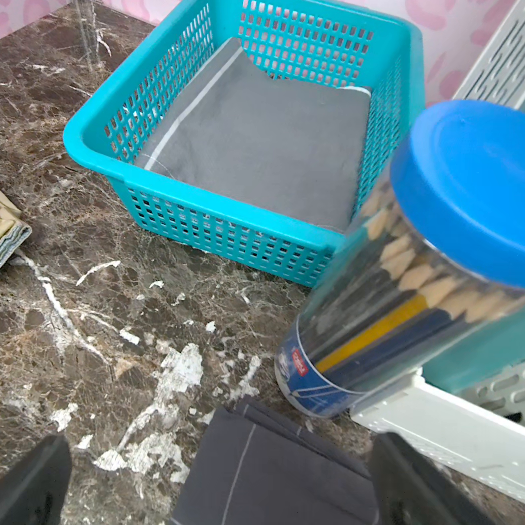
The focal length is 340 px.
[request] State the lateral offset of the blue lid at (509, 190) with respect to the gripper tips.
[reply] right: 0.087 metres
[request] Compute the displacement from the fingertips to the grey folded pillowcase at (265, 144) in the end-effector frame.
[reply] right: 0.051 metres, up: 0.032 metres, forward: 0.325 metres
[request] Determine the vertical component, in the gripper camera image, of the dark grid-lined folded cloth at (260, 497)'s offset from the gripper's pointing line.
[reply] down: 0.134 metres
[request] How much reach is still needed along the approach axis to get level with the teal basket at (208, 227)?
[reply] 0.194 metres
[request] What advance is still needed to bring the fingertips level with the dark grid-lined folded cloth at (260, 497)?
[reply] 0.068 metres
[request] Left or right: where is the dark grid-lined folded cloth at (260, 497) relative to the jaws?
[reply] right
